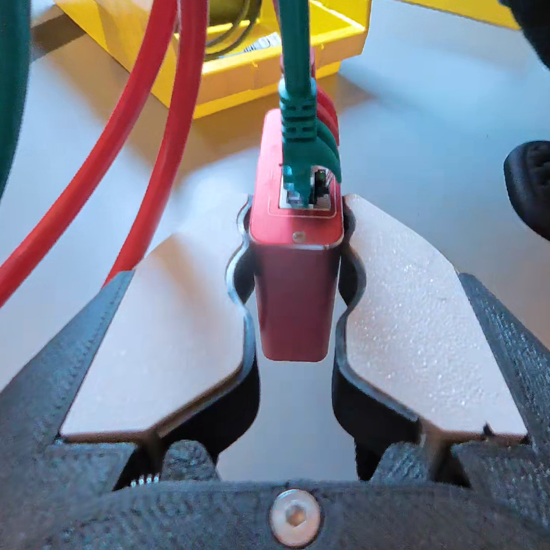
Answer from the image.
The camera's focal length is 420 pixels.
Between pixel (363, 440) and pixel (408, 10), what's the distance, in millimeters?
Around 658 millimeters
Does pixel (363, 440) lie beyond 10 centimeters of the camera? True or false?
False
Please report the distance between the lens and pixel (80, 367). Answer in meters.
Around 0.076 meters
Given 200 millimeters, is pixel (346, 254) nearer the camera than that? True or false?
True
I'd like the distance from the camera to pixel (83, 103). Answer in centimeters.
Around 34.5 centimeters
